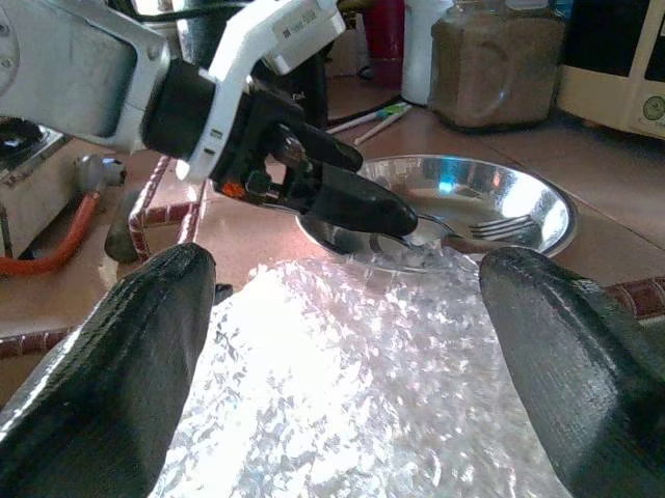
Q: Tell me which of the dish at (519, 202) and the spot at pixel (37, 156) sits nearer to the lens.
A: The dish at (519, 202).
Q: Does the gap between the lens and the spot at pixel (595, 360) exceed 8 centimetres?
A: No.
